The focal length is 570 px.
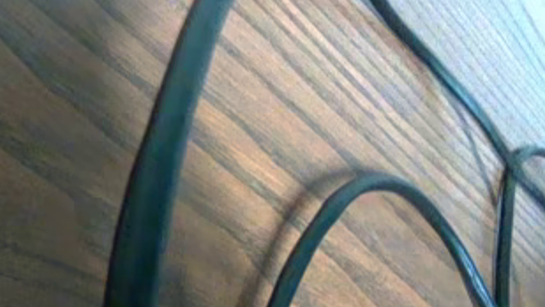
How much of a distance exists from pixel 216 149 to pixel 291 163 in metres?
0.028

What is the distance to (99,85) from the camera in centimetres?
10.7

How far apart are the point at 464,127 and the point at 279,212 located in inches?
5.10

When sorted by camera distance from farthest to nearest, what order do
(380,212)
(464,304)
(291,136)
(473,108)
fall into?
(473,108), (464,304), (380,212), (291,136)

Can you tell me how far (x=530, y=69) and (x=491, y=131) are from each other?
0.085 meters

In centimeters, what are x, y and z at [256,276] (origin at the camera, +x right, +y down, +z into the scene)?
(-0.4, 2.8, 13.0)

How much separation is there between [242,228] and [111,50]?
48mm

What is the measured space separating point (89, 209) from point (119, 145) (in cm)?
1.5

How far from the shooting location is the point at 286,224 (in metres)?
0.143

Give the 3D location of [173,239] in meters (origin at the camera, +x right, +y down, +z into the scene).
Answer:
(-0.020, 0.017, 0.113)

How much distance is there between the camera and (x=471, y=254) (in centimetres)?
22.4

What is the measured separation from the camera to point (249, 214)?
13.3 cm

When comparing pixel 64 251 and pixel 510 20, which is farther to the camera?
pixel 510 20

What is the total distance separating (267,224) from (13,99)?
0.219 ft

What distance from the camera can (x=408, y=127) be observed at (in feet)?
0.678

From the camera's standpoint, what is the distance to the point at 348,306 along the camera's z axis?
15.5 cm

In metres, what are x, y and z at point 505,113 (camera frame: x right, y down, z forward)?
(0.103, -0.017, 0.287)

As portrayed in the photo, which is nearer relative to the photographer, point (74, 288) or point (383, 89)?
point (74, 288)

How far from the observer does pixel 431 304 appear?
19.2 centimetres

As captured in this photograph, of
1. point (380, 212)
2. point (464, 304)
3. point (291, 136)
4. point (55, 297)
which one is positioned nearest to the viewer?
point (55, 297)

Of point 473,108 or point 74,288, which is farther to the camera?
point 473,108

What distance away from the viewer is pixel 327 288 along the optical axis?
5.90 inches

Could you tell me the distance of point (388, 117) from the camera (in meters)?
0.197
